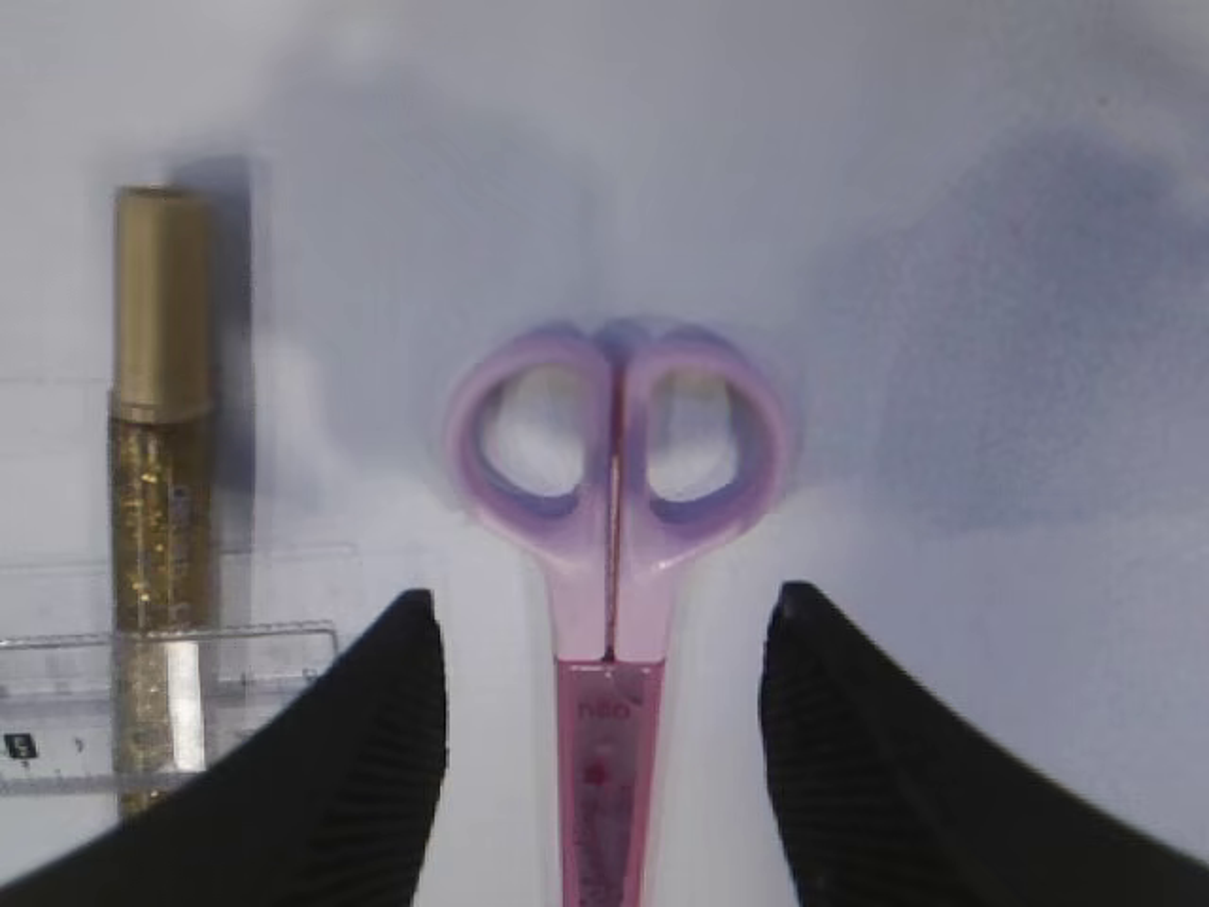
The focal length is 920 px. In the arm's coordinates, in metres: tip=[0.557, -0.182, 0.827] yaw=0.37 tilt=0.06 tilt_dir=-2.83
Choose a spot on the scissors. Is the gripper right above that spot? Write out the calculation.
Scissors: at (611, 543)
Going straight down, the gripper lands at: (607, 497)
Error right in the picture ≈ 0.000 m
Error up in the picture ≈ -0.009 m
Picture right, in the arm's axes = (cos(yaw), sin(yaw)) = (cos(0.37), sin(0.37)) = (0.932, 0.362)
Picture up, in the arm's axes = (-sin(yaw), cos(yaw)) = (-0.362, 0.932)
Move = error right × picture right + error up × picture up = 0.000 × (0.932, 0.362) + (-0.009) × (-0.362, 0.932) = (0.003, -0.008) m
New position = tip + move = (0.557, -0.182) + (0.003, -0.008) = (0.560, -0.190) m
Length of the move = √(0.003² + (-0.008)²) = 0.009 m
Lined up (within 0.02 m)? 0.009 < 0.02, so yes
